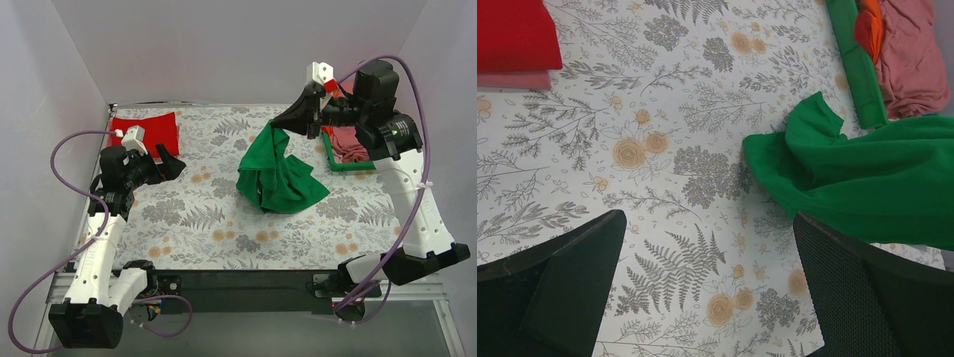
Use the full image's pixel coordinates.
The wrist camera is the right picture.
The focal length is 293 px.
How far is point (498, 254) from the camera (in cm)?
28.4
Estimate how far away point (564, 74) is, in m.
0.345
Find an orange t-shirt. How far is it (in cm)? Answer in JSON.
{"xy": [870, 25], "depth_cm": 56.9}
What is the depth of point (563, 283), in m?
0.089
